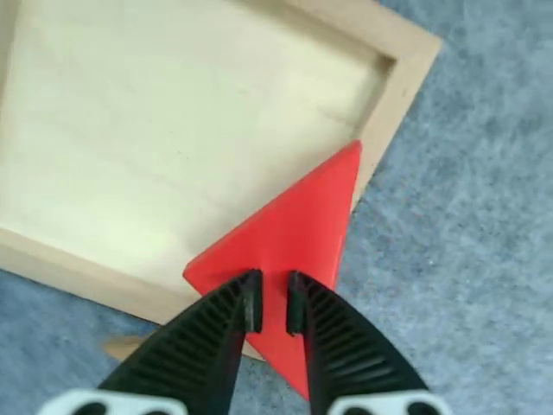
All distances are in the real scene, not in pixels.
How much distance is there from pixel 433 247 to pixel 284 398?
0.09 meters

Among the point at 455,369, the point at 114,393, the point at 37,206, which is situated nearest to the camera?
the point at 114,393

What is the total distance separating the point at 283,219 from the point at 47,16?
90 mm

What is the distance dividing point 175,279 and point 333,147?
7.3 centimetres

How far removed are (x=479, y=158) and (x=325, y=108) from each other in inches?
2.05

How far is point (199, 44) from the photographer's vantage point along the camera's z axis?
0.11 meters

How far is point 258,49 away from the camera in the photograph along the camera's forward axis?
11.2 centimetres

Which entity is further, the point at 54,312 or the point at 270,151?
the point at 54,312

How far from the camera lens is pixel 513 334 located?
14.8 centimetres

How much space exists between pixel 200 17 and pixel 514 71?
9.3cm

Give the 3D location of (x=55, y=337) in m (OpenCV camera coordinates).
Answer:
(-0.091, 0.051, 0.154)

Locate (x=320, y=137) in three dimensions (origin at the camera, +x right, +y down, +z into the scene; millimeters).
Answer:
(10, -22, 121)

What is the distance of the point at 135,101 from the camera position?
4.70 inches

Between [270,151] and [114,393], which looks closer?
[114,393]

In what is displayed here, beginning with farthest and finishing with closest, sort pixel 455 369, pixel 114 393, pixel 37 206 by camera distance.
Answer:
1. pixel 455 369
2. pixel 37 206
3. pixel 114 393

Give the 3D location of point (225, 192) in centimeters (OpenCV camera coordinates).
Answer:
(-2.0, -0.5, 12.9)

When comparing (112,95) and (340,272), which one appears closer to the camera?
(112,95)

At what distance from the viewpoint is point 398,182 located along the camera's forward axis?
128 millimetres

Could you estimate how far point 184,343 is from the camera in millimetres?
91

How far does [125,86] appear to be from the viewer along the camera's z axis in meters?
0.12

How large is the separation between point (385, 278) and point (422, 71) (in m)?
0.07

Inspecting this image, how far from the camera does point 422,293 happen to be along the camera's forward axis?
5.60 inches

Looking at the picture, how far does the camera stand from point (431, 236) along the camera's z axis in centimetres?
13.4
